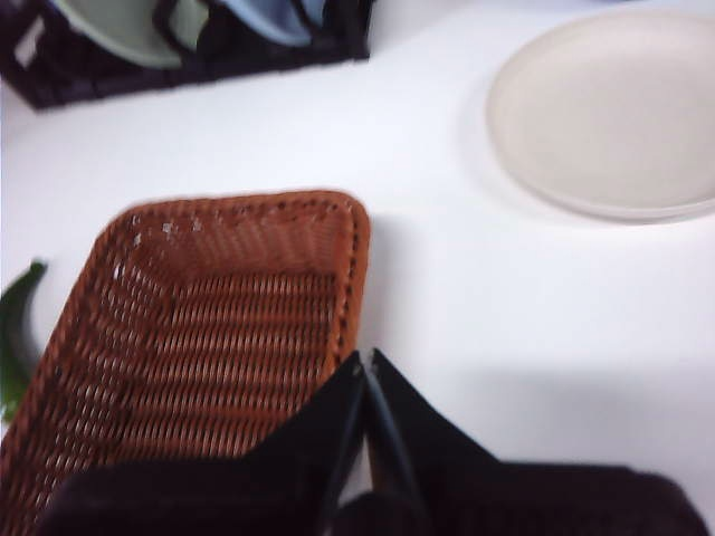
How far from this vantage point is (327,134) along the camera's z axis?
455 mm

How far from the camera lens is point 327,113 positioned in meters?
0.471

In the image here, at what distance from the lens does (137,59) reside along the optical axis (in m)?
0.491

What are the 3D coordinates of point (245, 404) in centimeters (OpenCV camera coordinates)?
(-7.8, 8.9, 32.3)

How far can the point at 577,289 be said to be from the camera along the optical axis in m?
0.320

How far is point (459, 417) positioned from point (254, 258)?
182 mm

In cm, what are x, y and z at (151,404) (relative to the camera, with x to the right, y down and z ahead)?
(-14.3, 9.2, 33.6)

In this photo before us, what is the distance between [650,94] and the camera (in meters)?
0.379

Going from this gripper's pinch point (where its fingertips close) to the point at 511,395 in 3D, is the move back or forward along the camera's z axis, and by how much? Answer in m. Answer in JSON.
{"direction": "forward", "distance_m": 0.163}

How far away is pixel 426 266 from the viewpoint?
1.176 feet

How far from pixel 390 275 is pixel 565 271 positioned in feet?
0.385

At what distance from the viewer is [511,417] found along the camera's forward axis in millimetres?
291

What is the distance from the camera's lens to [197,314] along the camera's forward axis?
1.214 feet

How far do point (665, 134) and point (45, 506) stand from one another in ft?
1.540

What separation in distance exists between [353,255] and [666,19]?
12.43 inches

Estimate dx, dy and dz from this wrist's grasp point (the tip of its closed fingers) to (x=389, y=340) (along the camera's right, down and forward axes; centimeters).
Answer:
(1.5, 2.3, 20.2)

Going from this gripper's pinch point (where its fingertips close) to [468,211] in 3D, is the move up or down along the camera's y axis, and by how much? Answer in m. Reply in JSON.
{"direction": "up", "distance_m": 0.067}

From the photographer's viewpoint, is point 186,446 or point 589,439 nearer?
point 589,439

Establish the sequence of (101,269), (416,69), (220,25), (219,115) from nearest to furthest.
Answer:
(101,269) → (416,69) → (219,115) → (220,25)

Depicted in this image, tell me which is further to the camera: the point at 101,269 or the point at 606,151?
the point at 606,151

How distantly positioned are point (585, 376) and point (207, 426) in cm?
23.2

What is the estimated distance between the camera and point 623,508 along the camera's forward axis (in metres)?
0.053

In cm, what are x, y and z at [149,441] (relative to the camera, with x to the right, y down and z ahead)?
(-13.7, 11.1, 32.0)

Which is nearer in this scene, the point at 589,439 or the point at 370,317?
the point at 589,439

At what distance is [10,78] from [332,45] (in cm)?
36.4

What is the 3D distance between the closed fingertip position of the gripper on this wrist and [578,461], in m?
0.194

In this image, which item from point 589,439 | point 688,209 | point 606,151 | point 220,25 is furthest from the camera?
point 220,25
